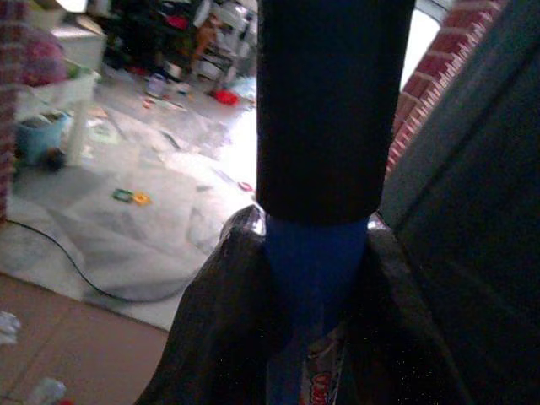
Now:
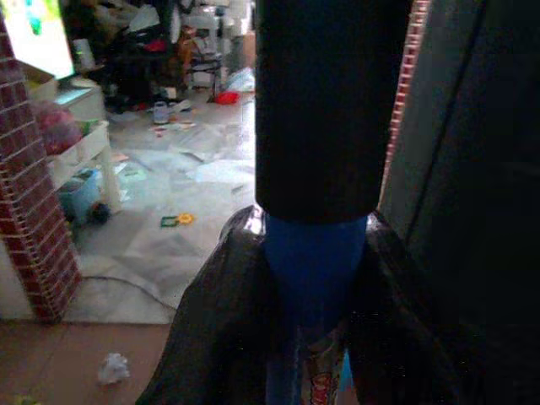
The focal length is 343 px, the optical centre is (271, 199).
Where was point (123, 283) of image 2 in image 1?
[49, 242]
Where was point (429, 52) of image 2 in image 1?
[423, 138]
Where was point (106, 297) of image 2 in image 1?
[25, 249]
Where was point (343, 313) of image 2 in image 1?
on the gripper
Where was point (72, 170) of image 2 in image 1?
[43, 107]
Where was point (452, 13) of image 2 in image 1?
[454, 114]
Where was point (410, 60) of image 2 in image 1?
[405, 138]
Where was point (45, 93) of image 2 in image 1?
[45, 20]
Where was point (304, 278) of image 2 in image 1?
on the gripper
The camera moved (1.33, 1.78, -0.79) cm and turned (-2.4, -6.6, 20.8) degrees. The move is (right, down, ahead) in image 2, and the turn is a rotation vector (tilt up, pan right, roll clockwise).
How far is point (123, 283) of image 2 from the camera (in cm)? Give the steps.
Same point in image 1: (49, 242)
Lens distortion: small
Without the rotation = (49, 242) rotated by (2.4, 6.6, -20.8) degrees = (127, 290)
Shift in y = 290 - 283 = 7 px, too small to triangulate
Depth ≈ 113.0 cm
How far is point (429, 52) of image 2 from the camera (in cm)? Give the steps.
Same point in image 1: (423, 138)
Lens distortion: small
Without the rotation = (423, 138) rotated by (2.4, 6.6, -20.8) degrees = (437, 58)
Shift in x = 437 - 429 = 8 px, too small to triangulate
Depth ≈ 70.7 cm
